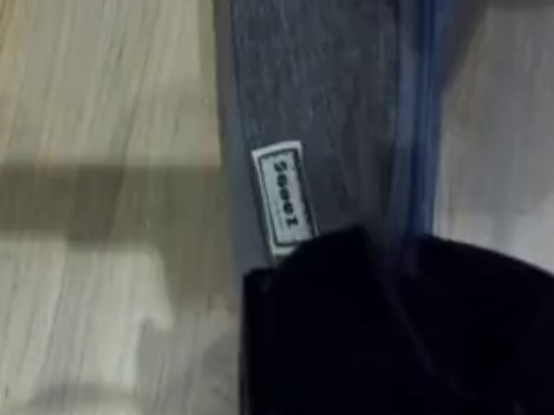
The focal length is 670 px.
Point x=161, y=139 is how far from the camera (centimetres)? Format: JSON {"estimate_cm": 26.3}
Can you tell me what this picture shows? A blurry close-up of a dark grey item with a small pale label and a blue edge, lying on a light wood-look surface, with dark black shapes in the foreground.
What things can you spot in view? Grey fabric-like item, pale label, black shapes, wood-look surface
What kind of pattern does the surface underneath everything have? Streaky light wood grain
